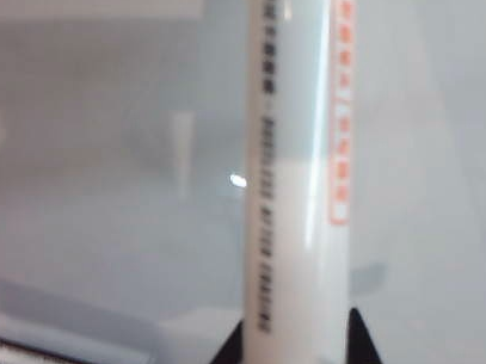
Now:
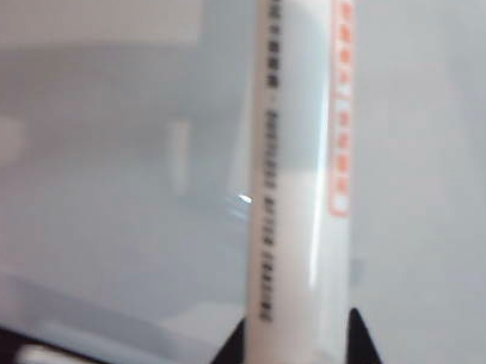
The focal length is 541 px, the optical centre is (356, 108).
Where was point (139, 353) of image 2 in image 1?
[104, 350]
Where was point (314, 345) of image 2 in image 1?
moved
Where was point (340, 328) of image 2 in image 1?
on the gripper
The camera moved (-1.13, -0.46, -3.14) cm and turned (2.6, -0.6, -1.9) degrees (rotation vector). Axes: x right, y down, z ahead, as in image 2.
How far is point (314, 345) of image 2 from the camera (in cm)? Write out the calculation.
Match in image 1: it moved, so can't triangulate
Depth by eye ≈ 7.9 cm
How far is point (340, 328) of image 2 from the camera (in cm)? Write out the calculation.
Match in image 1: it moves with the camera, so can't triangulate
Depth by eye ≈ 8.2 cm
